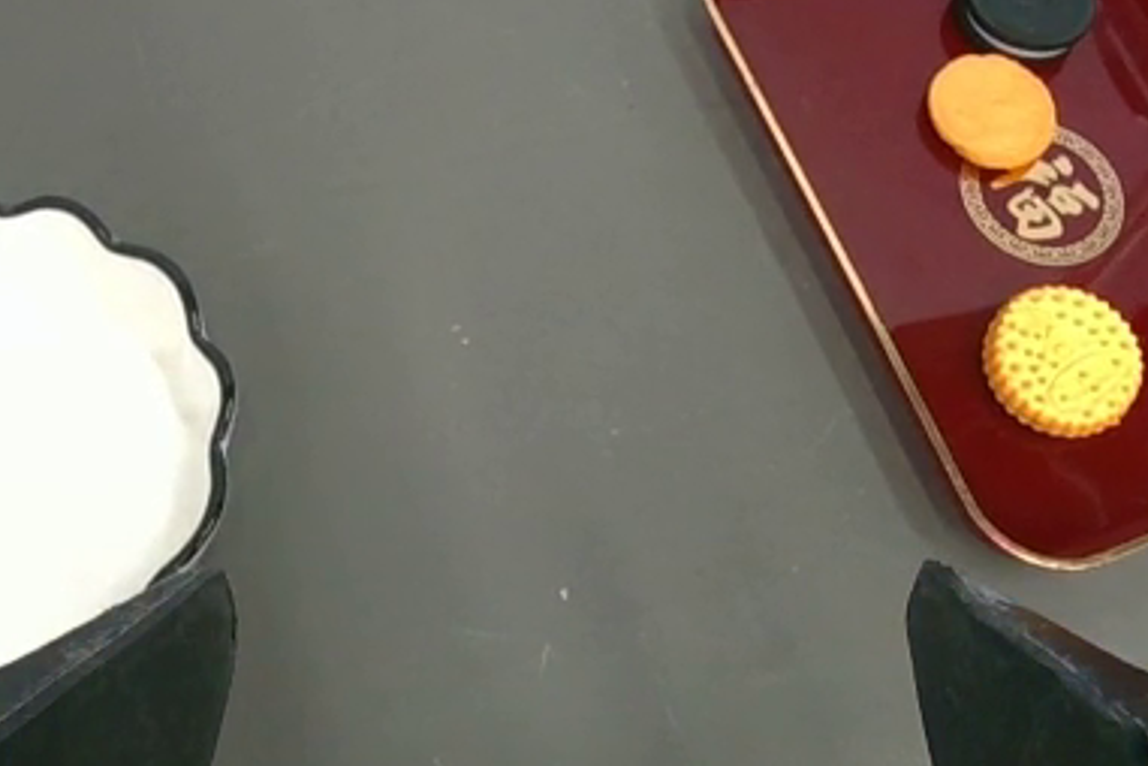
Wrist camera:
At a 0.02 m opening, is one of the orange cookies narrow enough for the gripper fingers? No
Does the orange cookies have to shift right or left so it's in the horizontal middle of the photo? left
